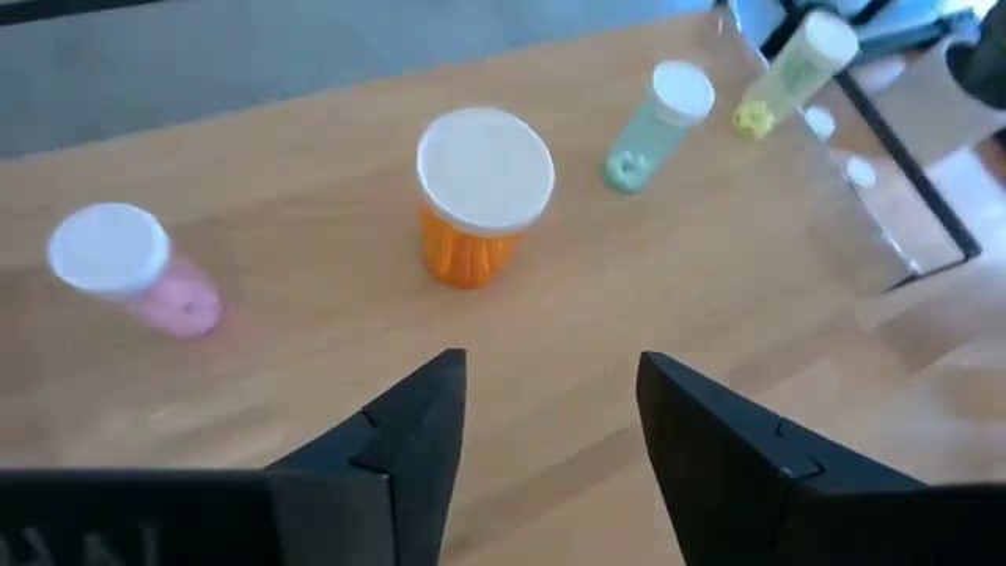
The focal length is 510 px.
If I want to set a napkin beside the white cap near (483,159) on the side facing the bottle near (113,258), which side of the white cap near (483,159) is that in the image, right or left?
Left.
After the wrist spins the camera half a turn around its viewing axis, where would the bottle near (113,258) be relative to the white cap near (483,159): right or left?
Right.
